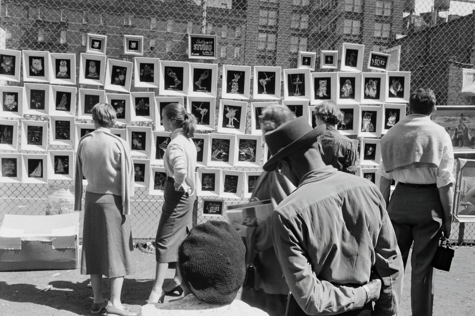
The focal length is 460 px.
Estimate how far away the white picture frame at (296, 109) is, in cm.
553.1
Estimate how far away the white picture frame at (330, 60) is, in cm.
564.8
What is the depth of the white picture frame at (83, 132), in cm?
535.9
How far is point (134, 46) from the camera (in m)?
5.312
